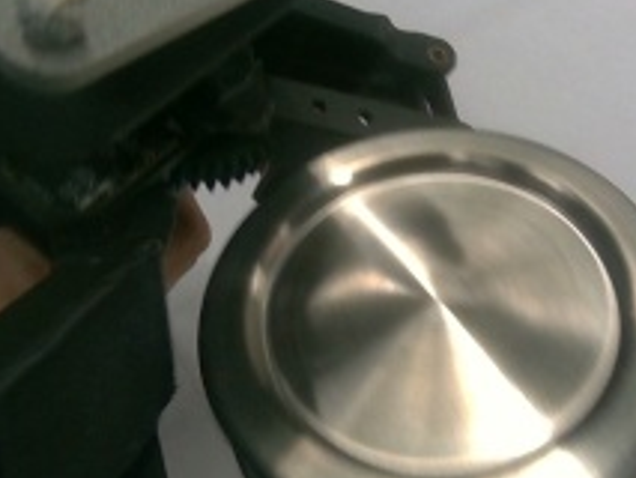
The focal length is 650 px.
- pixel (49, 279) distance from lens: 96 mm
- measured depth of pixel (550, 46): 367 mm
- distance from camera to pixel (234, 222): 321 mm
